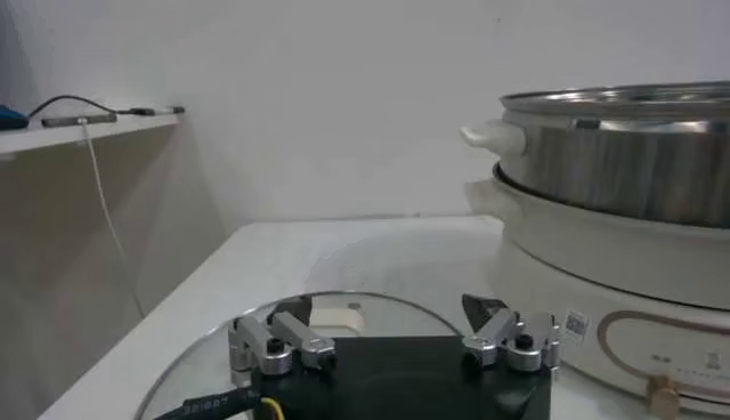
* **front-most of pixel (x=138, y=329), pixel (x=307, y=66):** pixel (x=138, y=329)
* **front-most of pixel (x=445, y=291), pixel (x=573, y=186):** pixel (x=573, y=186)
* **front-most of pixel (x=589, y=342), pixel (x=457, y=132):** pixel (x=589, y=342)
